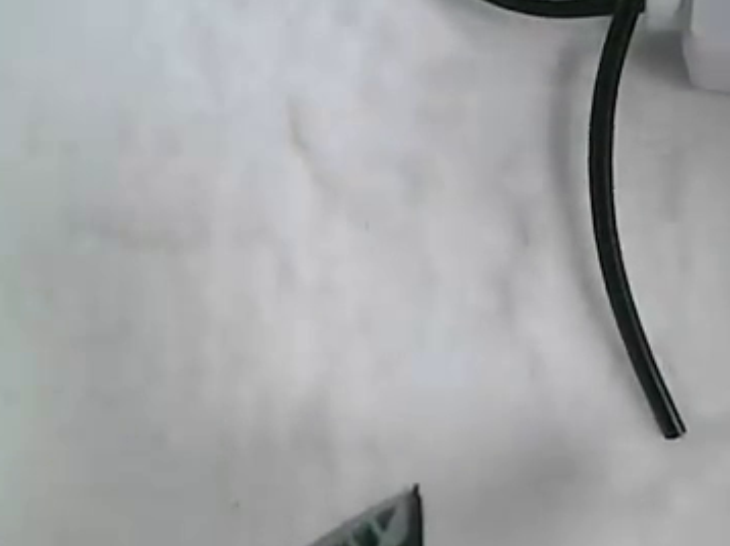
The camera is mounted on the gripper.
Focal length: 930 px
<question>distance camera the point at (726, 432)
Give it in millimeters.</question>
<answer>140 mm</answer>
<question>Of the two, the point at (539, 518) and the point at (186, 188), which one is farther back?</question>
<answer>The point at (186, 188)</answer>
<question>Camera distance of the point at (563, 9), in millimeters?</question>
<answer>155 mm</answer>
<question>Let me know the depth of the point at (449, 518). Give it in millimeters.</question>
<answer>152 mm</answer>
